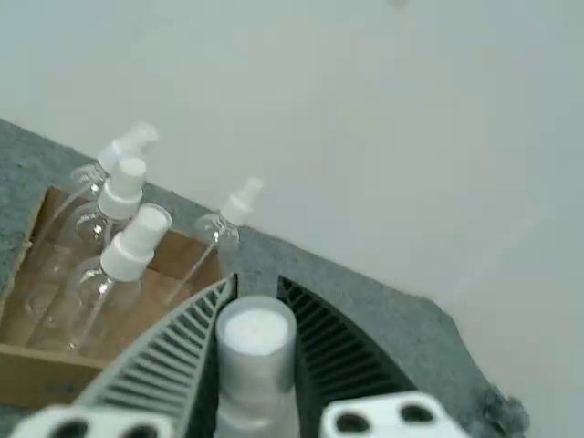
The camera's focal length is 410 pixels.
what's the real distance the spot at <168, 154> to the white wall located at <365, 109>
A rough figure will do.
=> 256 millimetres
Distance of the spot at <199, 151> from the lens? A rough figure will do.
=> 521 millimetres
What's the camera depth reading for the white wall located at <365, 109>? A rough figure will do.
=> 529 millimetres
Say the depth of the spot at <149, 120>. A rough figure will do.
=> 486 millimetres
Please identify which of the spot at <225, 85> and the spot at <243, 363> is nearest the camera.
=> the spot at <243, 363>
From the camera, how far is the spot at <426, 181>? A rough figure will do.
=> 620 millimetres
